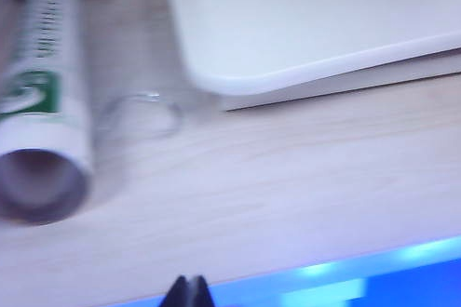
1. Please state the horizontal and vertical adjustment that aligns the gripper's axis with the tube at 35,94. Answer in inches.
left: 5.3 in / down: 2.1 in
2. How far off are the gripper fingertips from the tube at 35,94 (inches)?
10.0 in
